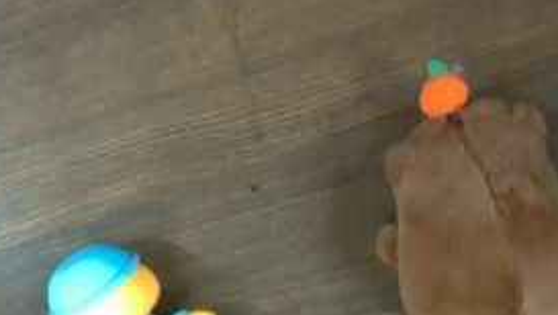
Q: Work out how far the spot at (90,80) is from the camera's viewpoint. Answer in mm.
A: 376 mm.
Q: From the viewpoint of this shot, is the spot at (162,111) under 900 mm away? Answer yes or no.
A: Yes.
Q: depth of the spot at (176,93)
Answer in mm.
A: 373 mm.
